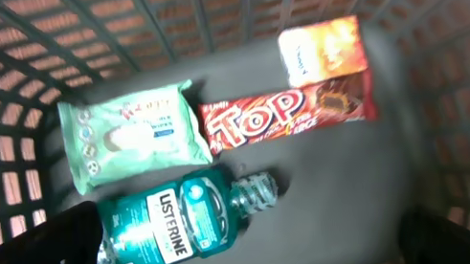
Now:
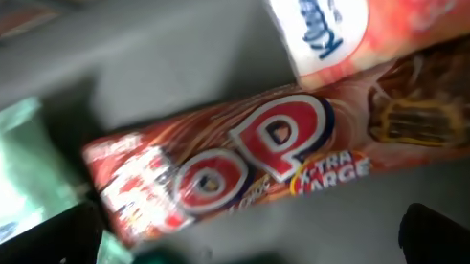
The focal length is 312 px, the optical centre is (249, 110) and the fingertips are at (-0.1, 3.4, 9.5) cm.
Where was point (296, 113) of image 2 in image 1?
[292, 94]
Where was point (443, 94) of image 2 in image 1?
[341, 92]
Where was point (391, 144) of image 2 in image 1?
[324, 110]
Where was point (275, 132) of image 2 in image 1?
[284, 101]
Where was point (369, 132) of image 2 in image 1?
[316, 104]
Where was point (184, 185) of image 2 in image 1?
[245, 121]
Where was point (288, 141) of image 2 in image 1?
[288, 104]
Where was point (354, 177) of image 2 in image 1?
[311, 126]
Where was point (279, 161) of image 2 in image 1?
[283, 114]
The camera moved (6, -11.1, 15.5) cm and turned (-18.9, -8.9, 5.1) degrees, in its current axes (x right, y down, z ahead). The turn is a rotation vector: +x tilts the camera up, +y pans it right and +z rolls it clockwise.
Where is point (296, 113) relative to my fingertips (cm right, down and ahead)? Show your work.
Same point in image 1: (292, 94)
Lens distortion: small
Corrected for the turn = (292, 94) rotated by (18.9, 8.9, -5.1) degrees = (342, -24)
Disparity in y = -24 − 113 = -137 px
Pixels from centre = -24 − 110 = -134 px
Depth = (focal length × move down − pixels from centre × move ahead) ÷ disparity = (312 × (-11.1) − (-134) × 15.5) ÷ (-137) = (-3463.2 − (-2077)) ÷ (-137) = -1386.2 ÷ (-137) = 10.1 cm
Right of the camera = (x − centre x) × depth ÷ focal length = (296 − 249) × 10.1 ÷ 312 = 1.5 cm
Down from the camera = (y − centre y) × depth ÷ focal length = (113 − 110) × 10.1 ÷ 312 = 0.1 cm
Offset = (right, down, depth) − fingertips = (1.5, 0.1, 10.1) − (-0.1, 3.4, 9.5) = (1.6, -3.3, 0.6) cm
Is that point where the fingertips would close? no
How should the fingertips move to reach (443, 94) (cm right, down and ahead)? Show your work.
Same point in image 1: (341, 92)
Lens distortion: small
Corrected for the turn = (341, 92) rotated by (18.9, 8.9, -5.1) degrees = (400, -34)
Disparity in y = -34 − 94 = -128 px
Pixels from centre = -34 − 110 = -144 px
Depth = (focal length × move down − pixels from centre × move ahead) ÷ disparity = (312 × (-11.1) − (-144) × 15.5) ÷ (-128) = (-3463.2 − (-2232)) ÷ (-128) = -1231.2 ÷ (-128) = 9.6 cm
Right of the camera = (x − centre x) × depth ÷ focal length = (443 − 249) × 9.6 ÷ 312 = 6.0 cm
Down from the camera = (y − centre y) × depth ÷ focal length = (94 − 110) × 9.6 ÷ 312 = -0.5 cm
Offset = (right, down, depth) − fingertips = (6.0, -0.5, 9.6) − (-0.1, 3.4, 9.5) = (6.1, -3.9, 0.1) cm
Is that point where the fingertips would close? no
